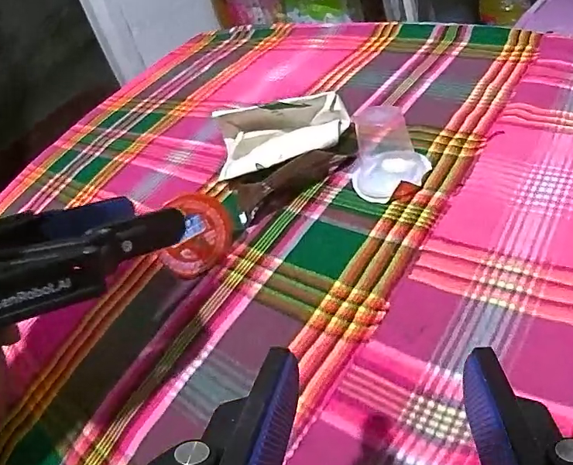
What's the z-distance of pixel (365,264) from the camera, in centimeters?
23.5 centimeters
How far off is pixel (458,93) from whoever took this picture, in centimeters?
32.3 centimeters
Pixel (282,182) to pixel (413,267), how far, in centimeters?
10.1 centimeters
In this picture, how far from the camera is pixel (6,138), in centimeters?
268.9 centimeters
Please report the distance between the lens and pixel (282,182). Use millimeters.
285 millimeters
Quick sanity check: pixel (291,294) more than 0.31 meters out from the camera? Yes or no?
No
